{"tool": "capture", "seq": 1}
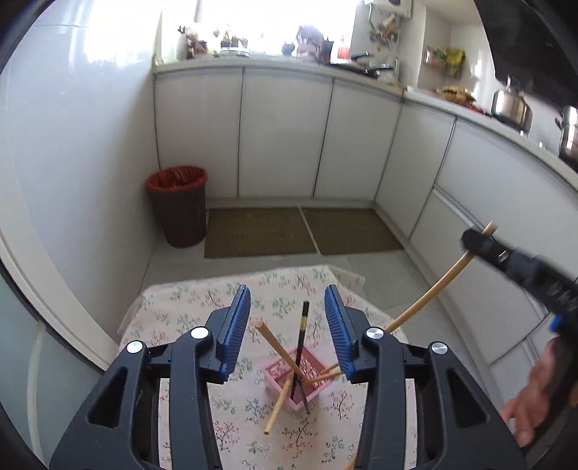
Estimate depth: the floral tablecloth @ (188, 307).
16.2 inches.

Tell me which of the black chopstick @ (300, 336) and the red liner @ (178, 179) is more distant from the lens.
The red liner.

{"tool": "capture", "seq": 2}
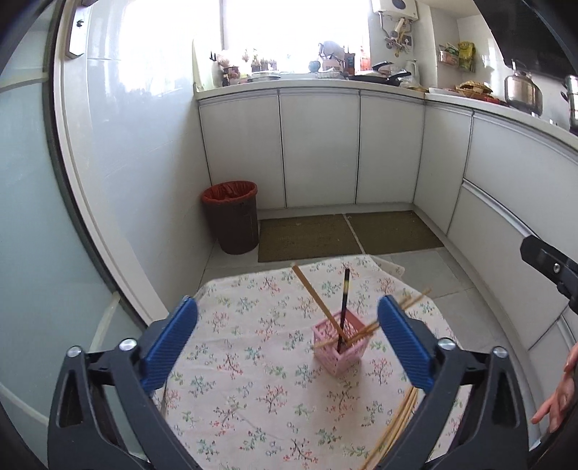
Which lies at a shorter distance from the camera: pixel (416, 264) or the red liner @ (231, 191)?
Pixel (416, 264).

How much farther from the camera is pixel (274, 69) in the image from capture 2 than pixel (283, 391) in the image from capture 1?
40.9 inches.

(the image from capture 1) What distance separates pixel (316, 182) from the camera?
45.6 inches.

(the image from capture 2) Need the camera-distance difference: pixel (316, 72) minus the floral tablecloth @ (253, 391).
37.3 inches.

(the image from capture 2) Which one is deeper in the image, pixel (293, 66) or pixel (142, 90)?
Pixel (293, 66).

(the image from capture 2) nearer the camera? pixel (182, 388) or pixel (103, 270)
Pixel (103, 270).

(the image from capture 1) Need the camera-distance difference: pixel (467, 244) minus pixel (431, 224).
-28.6 inches.

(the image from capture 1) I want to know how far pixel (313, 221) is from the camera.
46.8 inches.

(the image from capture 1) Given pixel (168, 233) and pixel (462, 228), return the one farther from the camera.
Pixel (168, 233).

